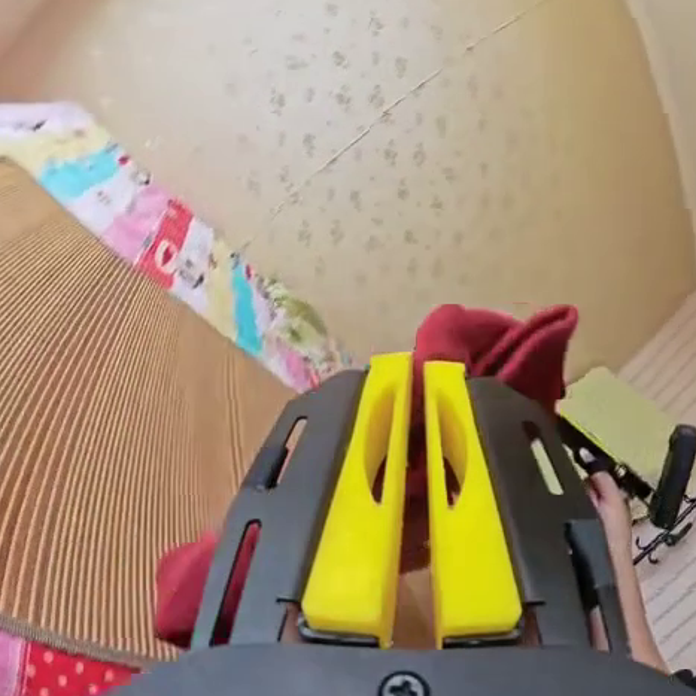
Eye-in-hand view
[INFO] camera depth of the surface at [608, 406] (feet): 8.7
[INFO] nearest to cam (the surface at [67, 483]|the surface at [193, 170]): surface at [67, 483]
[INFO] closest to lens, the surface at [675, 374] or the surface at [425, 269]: surface at [425, 269]
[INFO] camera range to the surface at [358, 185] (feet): 6.4
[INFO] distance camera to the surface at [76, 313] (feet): 2.5
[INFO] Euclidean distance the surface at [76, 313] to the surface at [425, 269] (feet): 5.9
